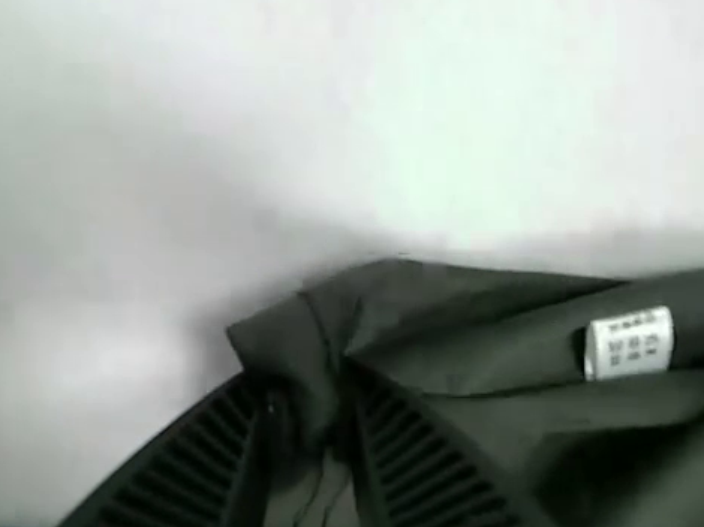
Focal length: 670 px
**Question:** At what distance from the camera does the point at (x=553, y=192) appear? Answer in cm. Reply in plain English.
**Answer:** The camera is separated from the point at (x=553, y=192) by 11.7 cm.

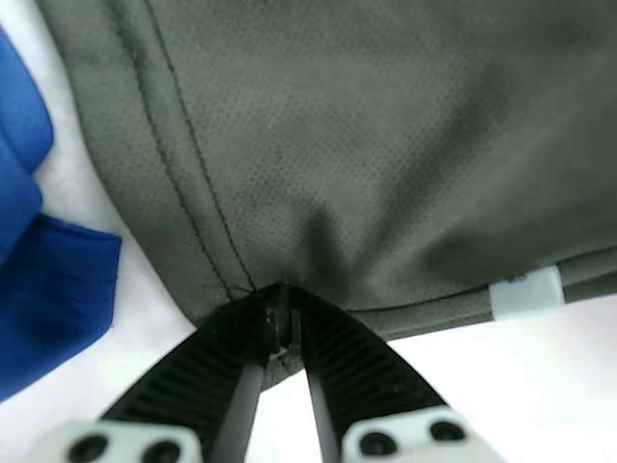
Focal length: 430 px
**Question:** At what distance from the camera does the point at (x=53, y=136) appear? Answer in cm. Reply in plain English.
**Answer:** The camera is separated from the point at (x=53, y=136) by 13.3 cm.

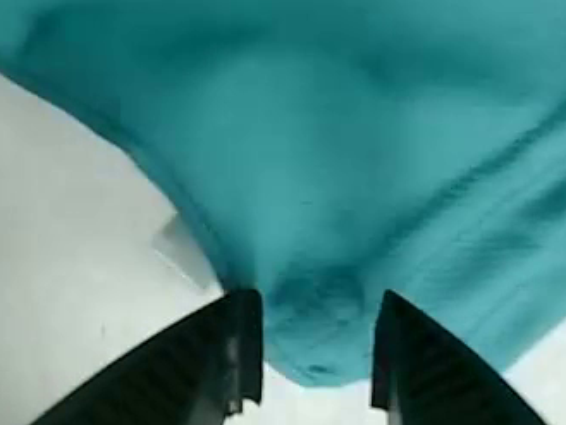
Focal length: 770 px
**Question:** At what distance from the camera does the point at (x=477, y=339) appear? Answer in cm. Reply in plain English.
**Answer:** The camera is separated from the point at (x=477, y=339) by 17.2 cm.

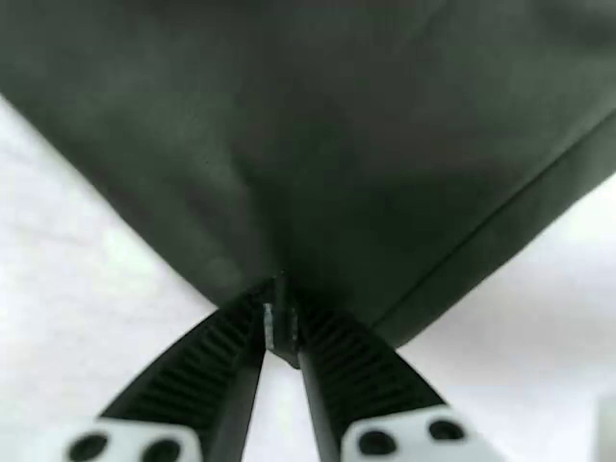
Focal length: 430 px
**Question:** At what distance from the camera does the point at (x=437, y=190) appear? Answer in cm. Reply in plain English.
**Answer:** The camera is separated from the point at (x=437, y=190) by 12.6 cm.

